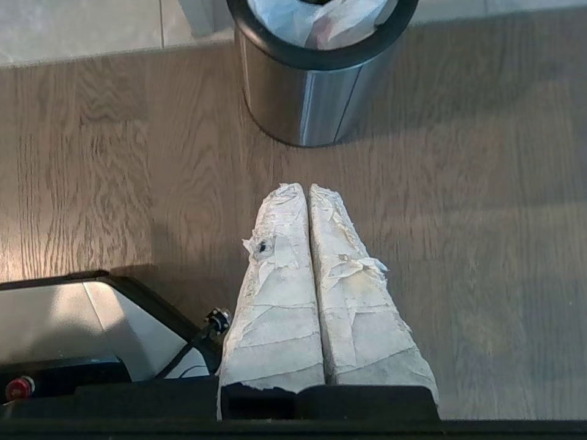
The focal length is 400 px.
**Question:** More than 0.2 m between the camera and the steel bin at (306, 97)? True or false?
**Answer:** true

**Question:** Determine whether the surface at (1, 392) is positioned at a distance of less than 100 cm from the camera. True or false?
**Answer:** true

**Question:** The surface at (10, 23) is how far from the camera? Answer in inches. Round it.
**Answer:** 30 in

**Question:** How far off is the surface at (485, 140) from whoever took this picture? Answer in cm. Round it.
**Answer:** 76 cm

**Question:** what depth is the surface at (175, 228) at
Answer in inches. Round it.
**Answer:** 29 in

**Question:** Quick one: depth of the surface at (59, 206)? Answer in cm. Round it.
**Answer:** 73 cm

